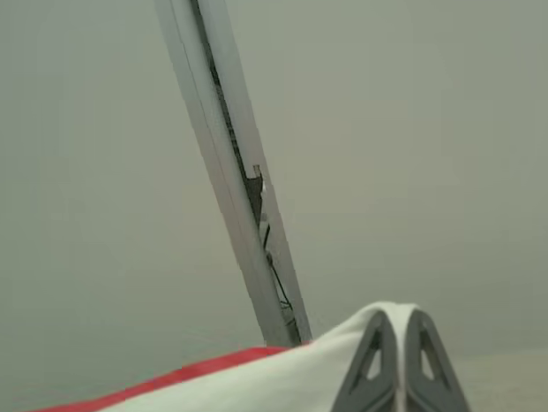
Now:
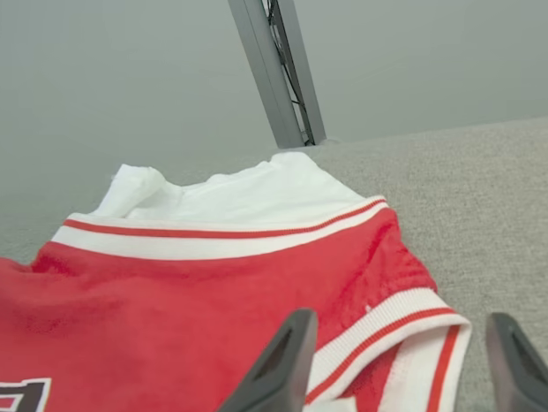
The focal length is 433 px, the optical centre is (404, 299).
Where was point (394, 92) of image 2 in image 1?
[376, 299]
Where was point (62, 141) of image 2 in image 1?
[70, 346]
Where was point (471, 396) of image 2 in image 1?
out of view
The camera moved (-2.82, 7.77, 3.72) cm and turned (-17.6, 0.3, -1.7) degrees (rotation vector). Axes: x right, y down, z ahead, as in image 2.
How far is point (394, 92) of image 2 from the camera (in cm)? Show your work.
Same point in image 1: (376, 299)
Lens distortion: small
Corrected for the turn = (376, 299) rotated by (17.6, -0.3, 1.7) degrees = (374, 161)
Disparity in y = 161 - 92 = 69 px
Pixels from centre = 161 - 299 = -138 px
Depth = (focal length · move down - pixels from centre · move ahead) / disparity = (433 · 7.77 - (-138) · 3.72) / 69 = (3364.41 - (-513.36)) / 69 = 3877.77 / 69 = 56.2 cm
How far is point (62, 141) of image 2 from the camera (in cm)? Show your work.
Same point in image 1: (70, 346)
Lens distortion: too large to triangulate
Estimated depth ≈ 57.7 cm
